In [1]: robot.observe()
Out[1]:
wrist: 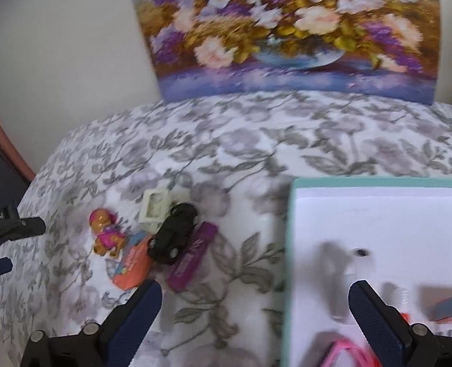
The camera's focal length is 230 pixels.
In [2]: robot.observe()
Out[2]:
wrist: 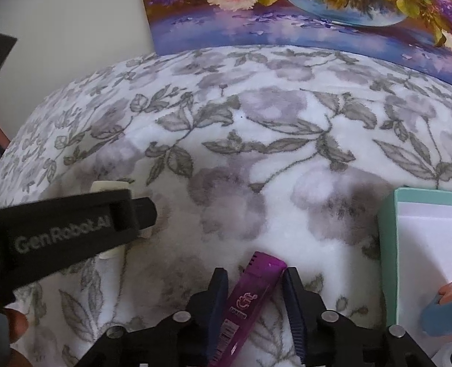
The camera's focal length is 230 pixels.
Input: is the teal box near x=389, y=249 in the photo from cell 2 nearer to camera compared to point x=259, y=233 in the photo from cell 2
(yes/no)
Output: yes
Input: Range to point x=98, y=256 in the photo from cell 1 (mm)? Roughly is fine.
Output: Roughly 270 mm from the viewpoint.
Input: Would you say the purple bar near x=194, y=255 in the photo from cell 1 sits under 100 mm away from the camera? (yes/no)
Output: no
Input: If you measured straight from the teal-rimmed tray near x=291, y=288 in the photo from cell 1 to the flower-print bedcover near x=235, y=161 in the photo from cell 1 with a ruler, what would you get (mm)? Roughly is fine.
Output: About 188 mm.
